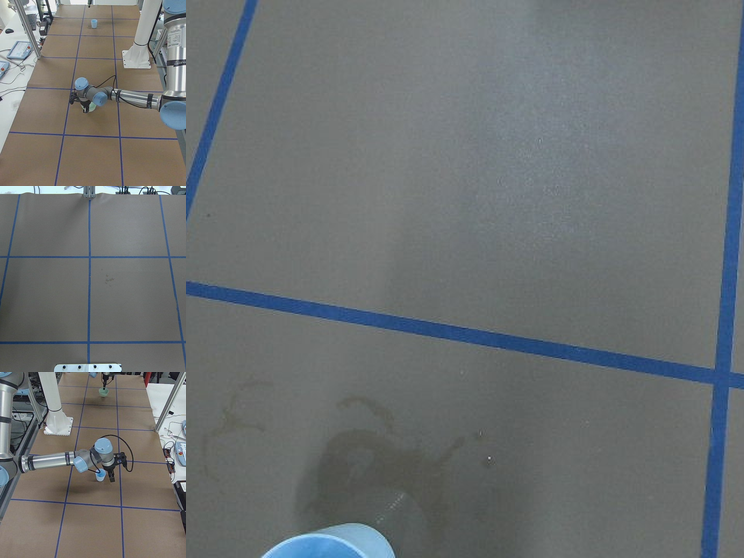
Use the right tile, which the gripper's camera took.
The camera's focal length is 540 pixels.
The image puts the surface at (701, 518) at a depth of 13 in.
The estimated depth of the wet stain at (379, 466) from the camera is 14 in.
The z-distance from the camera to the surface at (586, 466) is 14 in.
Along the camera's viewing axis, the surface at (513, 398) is 14 in out.
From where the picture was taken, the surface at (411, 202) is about 15 in away.
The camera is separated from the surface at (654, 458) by 14 in.
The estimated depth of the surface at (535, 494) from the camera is 14 in.
